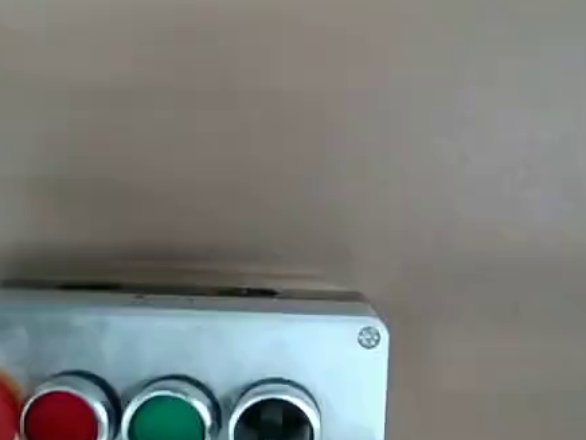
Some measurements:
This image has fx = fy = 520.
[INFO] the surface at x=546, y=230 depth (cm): 23
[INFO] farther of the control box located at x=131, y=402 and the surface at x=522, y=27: surface at x=522, y=27
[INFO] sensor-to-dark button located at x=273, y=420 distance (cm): 15
